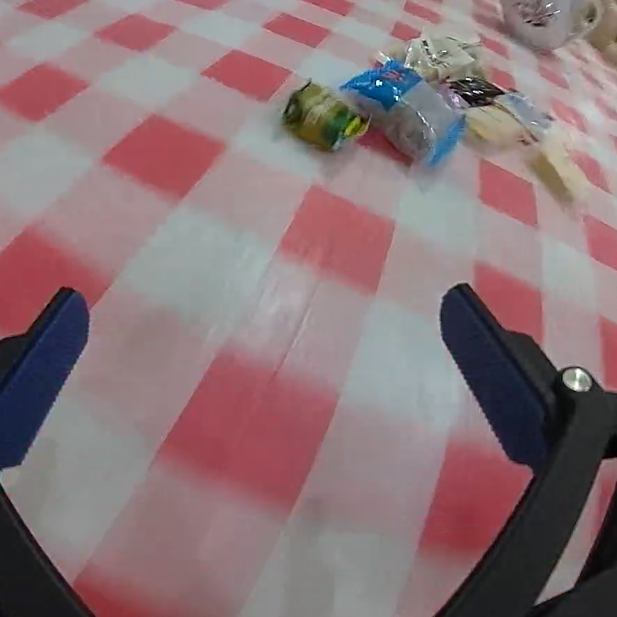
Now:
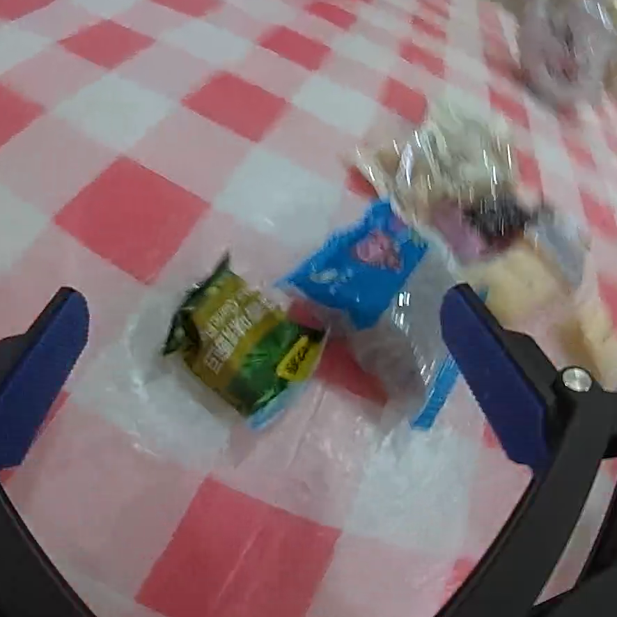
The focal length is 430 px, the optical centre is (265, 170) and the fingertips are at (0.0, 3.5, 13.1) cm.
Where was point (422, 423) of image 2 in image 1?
[432, 163]
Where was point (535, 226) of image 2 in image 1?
[505, 96]
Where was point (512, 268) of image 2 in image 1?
[485, 112]
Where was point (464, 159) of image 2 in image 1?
[448, 55]
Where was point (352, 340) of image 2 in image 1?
[383, 120]
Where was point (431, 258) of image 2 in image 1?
[423, 84]
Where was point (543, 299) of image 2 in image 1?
[511, 132]
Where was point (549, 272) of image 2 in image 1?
[517, 120]
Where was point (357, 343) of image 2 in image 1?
[387, 122]
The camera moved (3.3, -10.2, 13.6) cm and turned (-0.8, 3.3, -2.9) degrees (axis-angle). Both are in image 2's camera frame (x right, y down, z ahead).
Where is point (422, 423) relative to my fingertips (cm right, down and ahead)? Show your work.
In image 1: (432, 163)
Lens distortion: too large to triangulate
Depth: about 14.1 cm
Right of the camera: about 6.2 cm
Down from the camera: about 10.0 cm
From the fingertips = (right, down, depth) - fingertips = (6.2, 10.0, 14.1) - (0.0, 3.5, 13.1) = (6.2, 6.5, 1.0) cm
Between the fingers? no
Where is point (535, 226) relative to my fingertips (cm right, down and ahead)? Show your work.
In image 1: (505, 96)
Lens distortion: too large to triangulate
Depth: about 23.9 cm
Right of the camera: about 17.6 cm
Down from the camera: about 3.7 cm
From the fingertips = (right, down, depth) - fingertips = (17.6, 3.7, 23.9) - (0.0, 3.5, 13.1) = (17.6, 0.2, 10.8) cm
Between the fingers? no
